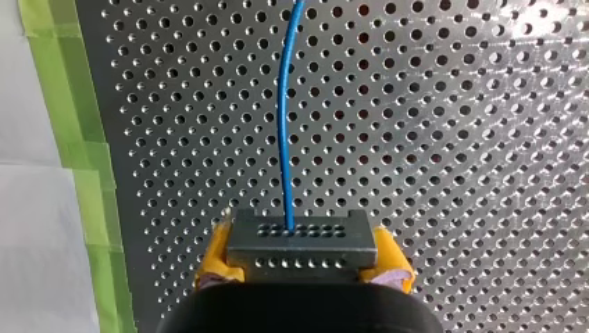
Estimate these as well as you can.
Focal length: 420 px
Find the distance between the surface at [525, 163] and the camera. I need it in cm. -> About 34.8 centimeters.
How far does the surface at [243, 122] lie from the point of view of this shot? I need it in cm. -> About 36.4 centimeters.
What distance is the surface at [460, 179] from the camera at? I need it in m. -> About 0.364 meters.
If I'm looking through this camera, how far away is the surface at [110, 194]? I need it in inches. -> About 15.9 inches.
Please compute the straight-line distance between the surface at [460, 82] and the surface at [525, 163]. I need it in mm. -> About 89 millimeters.
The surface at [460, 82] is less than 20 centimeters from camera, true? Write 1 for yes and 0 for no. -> 0
